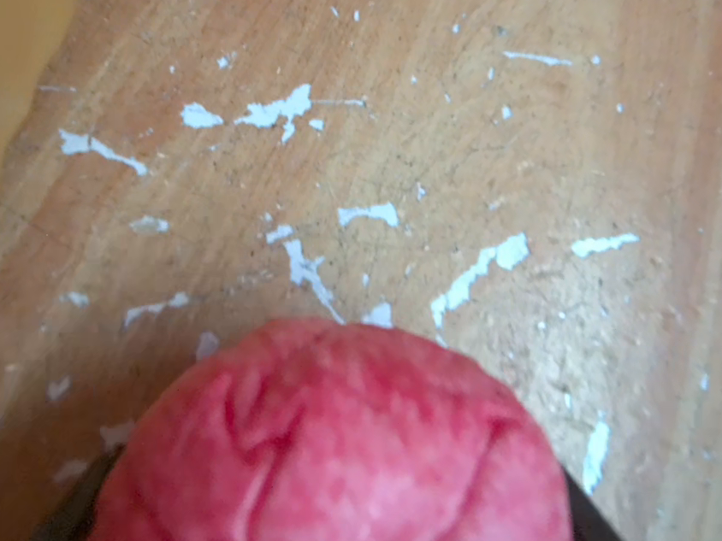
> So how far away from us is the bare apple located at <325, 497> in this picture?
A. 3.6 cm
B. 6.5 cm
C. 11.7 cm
B. 6.5 cm
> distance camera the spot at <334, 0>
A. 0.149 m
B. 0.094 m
A. 0.149 m
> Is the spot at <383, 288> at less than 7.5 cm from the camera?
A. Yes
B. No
B. No
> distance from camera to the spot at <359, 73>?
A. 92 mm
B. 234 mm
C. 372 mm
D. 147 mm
D. 147 mm
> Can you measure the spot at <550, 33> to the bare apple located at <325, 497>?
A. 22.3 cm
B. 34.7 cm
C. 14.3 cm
C. 14.3 cm
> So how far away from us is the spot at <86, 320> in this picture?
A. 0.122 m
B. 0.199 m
A. 0.122 m
